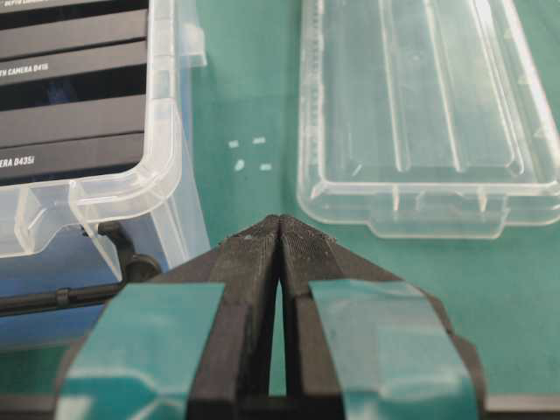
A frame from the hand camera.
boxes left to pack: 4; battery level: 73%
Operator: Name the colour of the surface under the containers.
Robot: The surface is green.
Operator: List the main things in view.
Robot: There are two clear plastic containers, some dark camera boxes, a black rod-like object and a green surface, with the gripper's fingers in front.
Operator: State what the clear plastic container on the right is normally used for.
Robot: It is normally used for storing or covering things.
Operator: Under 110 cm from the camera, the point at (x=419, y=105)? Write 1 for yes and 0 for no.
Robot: 1
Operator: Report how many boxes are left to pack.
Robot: 4 boxes
